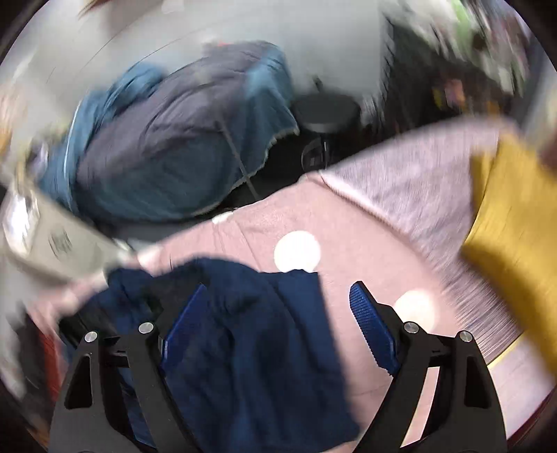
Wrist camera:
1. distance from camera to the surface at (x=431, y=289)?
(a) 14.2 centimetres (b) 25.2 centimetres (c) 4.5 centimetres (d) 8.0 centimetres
(b)
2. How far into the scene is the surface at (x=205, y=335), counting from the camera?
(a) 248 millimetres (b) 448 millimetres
(a)
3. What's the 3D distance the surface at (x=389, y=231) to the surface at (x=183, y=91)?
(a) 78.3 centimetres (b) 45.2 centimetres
(a)
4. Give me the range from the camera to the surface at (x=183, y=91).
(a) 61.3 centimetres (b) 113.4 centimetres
(a)
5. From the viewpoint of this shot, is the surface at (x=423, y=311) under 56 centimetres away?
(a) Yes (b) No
(a)
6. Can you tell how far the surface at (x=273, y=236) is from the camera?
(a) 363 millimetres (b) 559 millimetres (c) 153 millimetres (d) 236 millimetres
(a)
